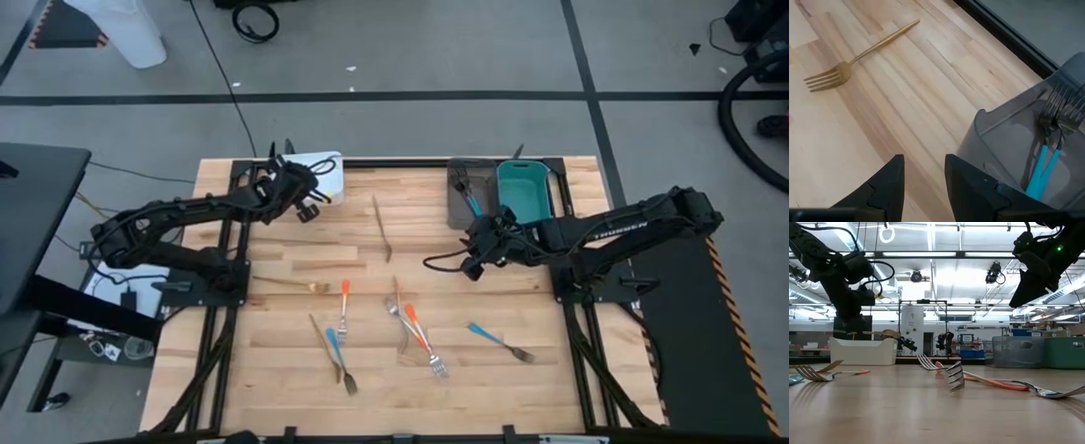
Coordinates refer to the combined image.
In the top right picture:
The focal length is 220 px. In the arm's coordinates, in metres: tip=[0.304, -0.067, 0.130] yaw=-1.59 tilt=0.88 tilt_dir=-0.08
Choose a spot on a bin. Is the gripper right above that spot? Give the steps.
Bin: at (990, 137)
Where the gripper would land: (906, 209)
Offset right in the image ≈ 0.106 m
Offset up in the image ≈ 0.088 m
Image right, in the arm's axes = (cos(yaw), sin(yaw)) = (cos(-1.59), sin(-1.59)) = (-0.019, -1.000)
Image up, in the arm's axes = (-sin(yaw), cos(yaw)) = (1.000, -0.019)
Move = offset right · image right + offset up · image up = 0.106 · (-0.019, -1.000) + 0.088 · (1.000, -0.019) = (0.086, -0.108) m
New position = tip + move = (0.304, -0.067) + (0.086, -0.108) = (0.390, -0.175) m
Length of the move = √(0.086² + (-0.108)²) = 0.138 m
Lined up (within 0.02 m)? 0.138 ≥ 0.02, so no
